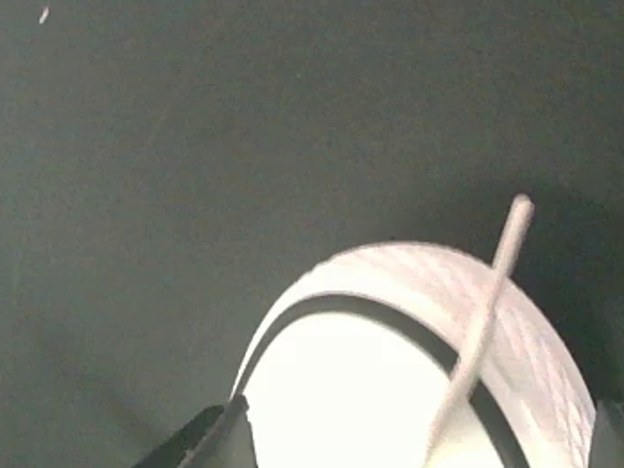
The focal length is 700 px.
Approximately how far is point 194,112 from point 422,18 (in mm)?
72

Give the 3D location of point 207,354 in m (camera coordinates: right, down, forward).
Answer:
(-0.027, 0.032, 0.195)

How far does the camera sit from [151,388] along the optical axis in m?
0.206

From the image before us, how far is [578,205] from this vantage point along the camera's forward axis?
0.462ft

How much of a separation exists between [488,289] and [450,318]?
10 millimetres

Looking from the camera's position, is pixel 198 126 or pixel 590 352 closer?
pixel 590 352

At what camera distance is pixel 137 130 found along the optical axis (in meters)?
0.214

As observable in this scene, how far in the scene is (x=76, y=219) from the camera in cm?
22.7

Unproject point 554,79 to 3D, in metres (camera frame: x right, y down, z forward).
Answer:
(0.052, -0.033, 0.144)

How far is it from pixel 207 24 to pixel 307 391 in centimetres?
11.6

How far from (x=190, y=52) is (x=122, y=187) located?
0.045 meters

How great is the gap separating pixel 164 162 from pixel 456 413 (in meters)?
0.122

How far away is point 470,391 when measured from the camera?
117mm

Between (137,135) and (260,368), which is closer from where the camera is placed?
(260,368)

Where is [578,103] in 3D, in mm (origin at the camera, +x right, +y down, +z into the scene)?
(56, -28, 141)

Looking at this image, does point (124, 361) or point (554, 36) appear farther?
point (124, 361)

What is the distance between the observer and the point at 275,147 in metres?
0.185

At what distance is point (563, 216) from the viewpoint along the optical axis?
0.142 metres

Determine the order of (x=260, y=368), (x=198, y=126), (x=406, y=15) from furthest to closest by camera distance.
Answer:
(x=198, y=126) > (x=406, y=15) > (x=260, y=368)

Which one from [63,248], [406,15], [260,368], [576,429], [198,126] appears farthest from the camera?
[63,248]

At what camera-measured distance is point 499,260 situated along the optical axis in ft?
0.481

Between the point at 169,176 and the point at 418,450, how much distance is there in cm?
11.6

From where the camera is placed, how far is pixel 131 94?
0.216 meters
